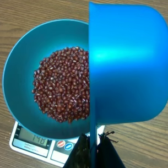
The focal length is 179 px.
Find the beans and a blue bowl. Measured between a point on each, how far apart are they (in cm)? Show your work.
Beans: at (61, 83), depth: about 28.1 cm
Blue bowl: at (14, 75), depth: about 26.0 cm
Offset in the image plane: about 6.6 cm
Depth offset = 28.1 - 26.0 = 2.1 cm
Distance = sqrt(offset in the image plane^2 + depth offset^2) = sqrt(6.6^2 + 2.1^2) = 6.9 cm
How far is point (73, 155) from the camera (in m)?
0.069
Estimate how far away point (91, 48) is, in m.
0.083
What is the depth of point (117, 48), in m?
0.085
